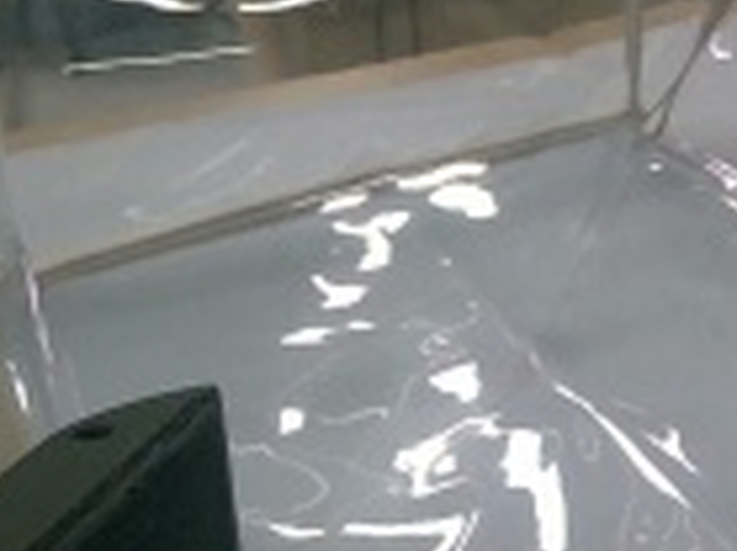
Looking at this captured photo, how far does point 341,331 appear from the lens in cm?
28.9

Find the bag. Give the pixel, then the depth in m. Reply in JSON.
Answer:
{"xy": [633, 442], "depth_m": 0.229}

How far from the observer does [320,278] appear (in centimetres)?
31.7

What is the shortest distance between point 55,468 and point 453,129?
316 mm

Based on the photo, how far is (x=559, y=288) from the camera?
29.2 cm

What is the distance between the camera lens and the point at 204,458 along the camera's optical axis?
93 mm

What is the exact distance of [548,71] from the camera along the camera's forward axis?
1.413 feet

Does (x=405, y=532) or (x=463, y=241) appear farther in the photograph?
(x=463, y=241)

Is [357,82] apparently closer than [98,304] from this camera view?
No

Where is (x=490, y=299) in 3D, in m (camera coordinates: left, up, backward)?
(-0.031, -0.006, -0.292)

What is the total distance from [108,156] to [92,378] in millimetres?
136

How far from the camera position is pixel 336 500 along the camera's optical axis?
22.9cm

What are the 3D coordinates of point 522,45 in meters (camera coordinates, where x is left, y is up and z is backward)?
(-0.058, 0.085, -0.438)

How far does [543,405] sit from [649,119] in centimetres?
17.2

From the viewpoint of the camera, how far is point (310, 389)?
10.56 inches

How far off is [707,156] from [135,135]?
7.55 inches

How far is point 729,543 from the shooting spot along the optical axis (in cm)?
19.7
